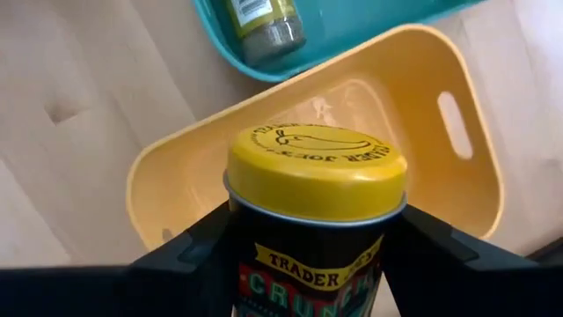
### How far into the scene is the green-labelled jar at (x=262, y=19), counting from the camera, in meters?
0.180

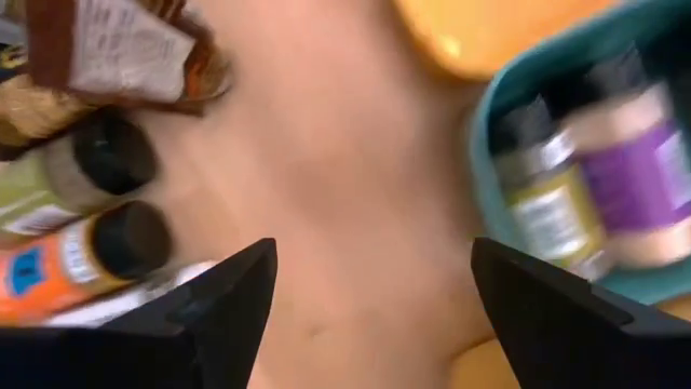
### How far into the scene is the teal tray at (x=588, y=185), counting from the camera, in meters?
0.188

